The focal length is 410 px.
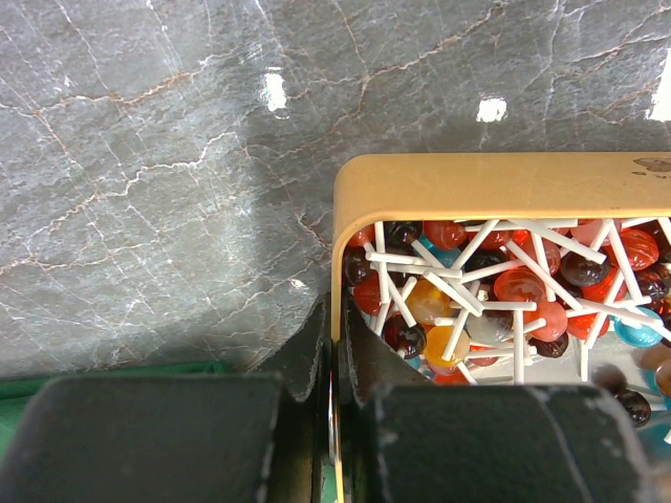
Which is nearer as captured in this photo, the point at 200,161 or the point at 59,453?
the point at 59,453

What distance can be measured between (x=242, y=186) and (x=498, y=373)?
123 millimetres

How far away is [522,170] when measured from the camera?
0.12 m

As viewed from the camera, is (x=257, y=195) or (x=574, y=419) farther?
(x=257, y=195)

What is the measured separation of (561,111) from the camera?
4.92 inches

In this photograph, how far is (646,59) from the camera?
11.9cm

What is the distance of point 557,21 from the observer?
11.4 centimetres

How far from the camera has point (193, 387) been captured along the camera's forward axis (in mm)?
34

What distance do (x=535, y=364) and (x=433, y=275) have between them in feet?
0.25

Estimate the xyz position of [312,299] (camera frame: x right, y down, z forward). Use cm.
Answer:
(-1.1, 1.7, 15.5)

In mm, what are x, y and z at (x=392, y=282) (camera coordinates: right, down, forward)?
(17, 10, 134)

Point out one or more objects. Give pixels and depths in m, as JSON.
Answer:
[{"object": "yellow tin", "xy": [503, 180], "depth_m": 0.108}]

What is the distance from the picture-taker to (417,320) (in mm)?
138

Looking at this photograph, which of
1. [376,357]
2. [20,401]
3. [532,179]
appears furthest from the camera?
[20,401]

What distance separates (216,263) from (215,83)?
2.39 inches

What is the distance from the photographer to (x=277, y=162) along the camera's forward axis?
0.13 metres

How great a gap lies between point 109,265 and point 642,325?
0.612ft

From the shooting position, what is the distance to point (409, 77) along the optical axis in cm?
12.0
